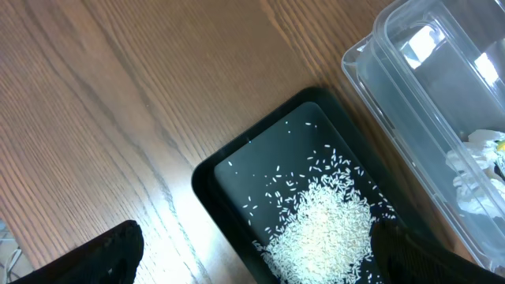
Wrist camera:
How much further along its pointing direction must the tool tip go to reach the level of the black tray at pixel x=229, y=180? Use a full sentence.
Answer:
The forward distance from the fingertips along the gripper's axis to the black tray is 20.0 centimeters.
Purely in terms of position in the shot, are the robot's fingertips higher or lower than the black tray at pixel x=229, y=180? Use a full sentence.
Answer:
The robot's fingertips are lower in the shot.
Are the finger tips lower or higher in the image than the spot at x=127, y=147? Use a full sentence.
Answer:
The finger tips are lower in the image.
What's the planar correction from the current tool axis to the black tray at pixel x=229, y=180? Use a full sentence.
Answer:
The alignment correction needed for the black tray at pixel x=229, y=180 in the gripper frame is 3.1 centimeters to the left and 11.4 centimeters down.
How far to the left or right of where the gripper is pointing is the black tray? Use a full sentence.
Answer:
The left/right displacement of the black tray relative to the tool tip is 3.1 centimeters to the left.
